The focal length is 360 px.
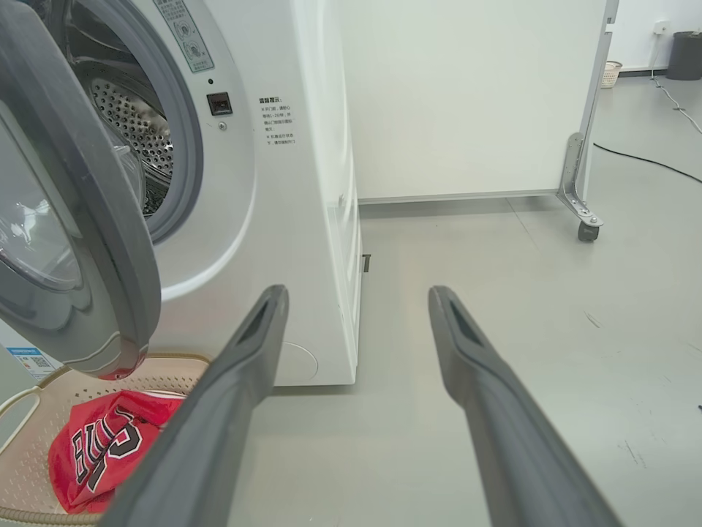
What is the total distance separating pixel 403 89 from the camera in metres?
0.815

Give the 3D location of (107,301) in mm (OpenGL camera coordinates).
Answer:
(-160, -25, -231)

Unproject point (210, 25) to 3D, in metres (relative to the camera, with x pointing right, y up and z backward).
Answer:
(-0.114, 0.191, -0.282)

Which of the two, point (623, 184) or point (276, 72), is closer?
point (276, 72)

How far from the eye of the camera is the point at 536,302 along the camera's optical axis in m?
0.704

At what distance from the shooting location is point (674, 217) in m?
0.919

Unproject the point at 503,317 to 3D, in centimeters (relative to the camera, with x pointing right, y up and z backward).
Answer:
(27.8, -9.8, -67.6)

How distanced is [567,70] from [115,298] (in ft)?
3.005

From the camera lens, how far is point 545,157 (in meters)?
0.891

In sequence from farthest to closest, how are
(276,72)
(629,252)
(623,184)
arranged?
(623,184), (629,252), (276,72)

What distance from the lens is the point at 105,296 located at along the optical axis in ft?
0.747

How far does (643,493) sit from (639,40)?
3058 millimetres

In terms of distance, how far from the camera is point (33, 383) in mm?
640

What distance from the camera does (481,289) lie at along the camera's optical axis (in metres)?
0.747

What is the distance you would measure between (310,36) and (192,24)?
96 millimetres

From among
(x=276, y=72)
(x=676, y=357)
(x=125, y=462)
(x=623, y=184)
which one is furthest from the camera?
(x=623, y=184)

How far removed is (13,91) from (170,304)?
341 millimetres

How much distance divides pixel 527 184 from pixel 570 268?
0.875 ft

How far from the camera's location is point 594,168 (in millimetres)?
1218

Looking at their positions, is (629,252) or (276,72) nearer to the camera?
(276,72)

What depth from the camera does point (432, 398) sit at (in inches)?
21.44

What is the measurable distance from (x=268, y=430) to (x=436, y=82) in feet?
2.504
